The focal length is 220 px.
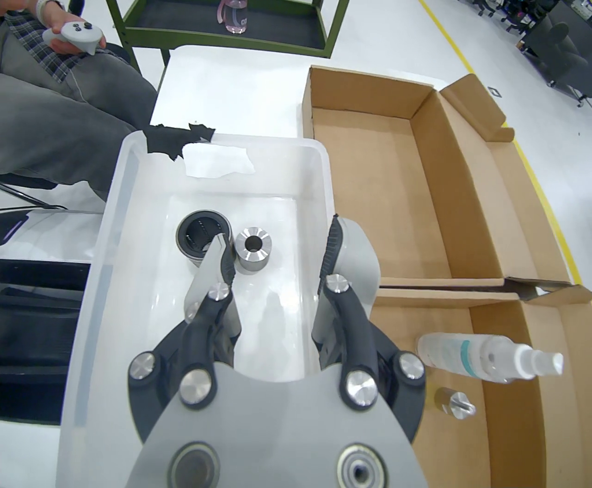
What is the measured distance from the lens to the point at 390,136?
376 mm

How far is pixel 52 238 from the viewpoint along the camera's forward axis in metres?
0.471

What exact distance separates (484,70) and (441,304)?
107.25 inches

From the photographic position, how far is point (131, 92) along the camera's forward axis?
0.450m

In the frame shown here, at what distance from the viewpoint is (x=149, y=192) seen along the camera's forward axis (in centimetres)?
27.4

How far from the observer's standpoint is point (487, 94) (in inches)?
13.58

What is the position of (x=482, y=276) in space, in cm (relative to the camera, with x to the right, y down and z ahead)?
(23.6, 4.7, 25.6)

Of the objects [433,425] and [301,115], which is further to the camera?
[301,115]

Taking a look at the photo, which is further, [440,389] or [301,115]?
[301,115]

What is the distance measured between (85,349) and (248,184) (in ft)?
0.720

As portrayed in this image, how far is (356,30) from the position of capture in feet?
5.350

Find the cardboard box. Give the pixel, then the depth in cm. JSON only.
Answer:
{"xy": [499, 443], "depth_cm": 21.9}

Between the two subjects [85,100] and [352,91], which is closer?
[352,91]

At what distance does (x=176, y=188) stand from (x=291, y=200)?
152mm

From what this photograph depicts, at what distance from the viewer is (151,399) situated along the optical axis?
61mm

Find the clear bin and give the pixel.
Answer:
(116,185)

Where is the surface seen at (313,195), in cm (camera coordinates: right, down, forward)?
(2.8, -4.6, 24.6)

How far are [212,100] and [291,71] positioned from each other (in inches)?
6.55

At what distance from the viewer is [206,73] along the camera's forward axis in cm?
38.2
